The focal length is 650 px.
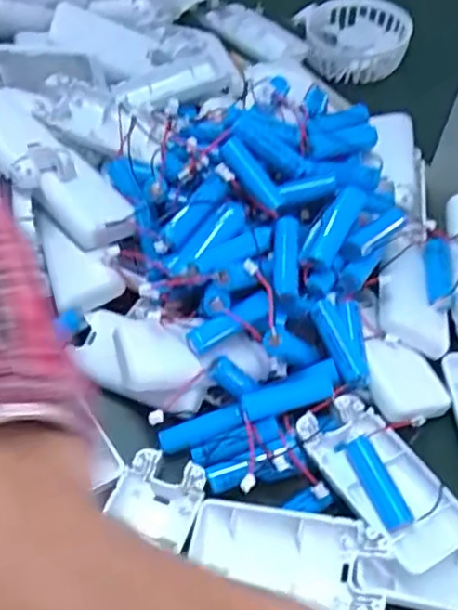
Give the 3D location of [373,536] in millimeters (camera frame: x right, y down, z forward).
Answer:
(67, 107, 297)

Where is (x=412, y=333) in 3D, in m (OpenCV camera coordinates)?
(0.102, 0.017, 0.377)

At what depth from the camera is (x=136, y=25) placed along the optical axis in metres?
0.524

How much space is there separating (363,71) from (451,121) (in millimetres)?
174

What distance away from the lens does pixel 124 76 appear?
0.500 m

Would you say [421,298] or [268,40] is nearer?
[421,298]

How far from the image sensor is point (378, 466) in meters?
0.327

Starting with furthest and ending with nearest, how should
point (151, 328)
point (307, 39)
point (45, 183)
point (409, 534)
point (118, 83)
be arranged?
point (307, 39) > point (118, 83) > point (45, 183) > point (151, 328) > point (409, 534)

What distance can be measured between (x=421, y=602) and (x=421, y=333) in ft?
0.485

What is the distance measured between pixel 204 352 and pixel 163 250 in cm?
6.7

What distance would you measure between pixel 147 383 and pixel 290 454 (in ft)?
0.275

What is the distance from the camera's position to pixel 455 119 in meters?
0.426

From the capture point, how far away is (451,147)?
0.434 m

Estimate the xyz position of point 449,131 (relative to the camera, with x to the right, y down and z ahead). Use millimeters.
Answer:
(134, -104, 433)

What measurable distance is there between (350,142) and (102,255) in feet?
0.545

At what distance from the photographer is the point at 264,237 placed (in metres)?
0.375

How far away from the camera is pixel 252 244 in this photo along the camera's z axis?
36.7cm

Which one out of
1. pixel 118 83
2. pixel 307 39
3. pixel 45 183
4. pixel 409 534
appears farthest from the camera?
pixel 307 39

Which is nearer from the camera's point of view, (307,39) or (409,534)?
(409,534)

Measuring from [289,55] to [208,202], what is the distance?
0.253 metres

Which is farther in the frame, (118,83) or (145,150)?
(118,83)

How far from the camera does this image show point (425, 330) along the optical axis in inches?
14.92

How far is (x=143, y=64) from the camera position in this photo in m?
0.507
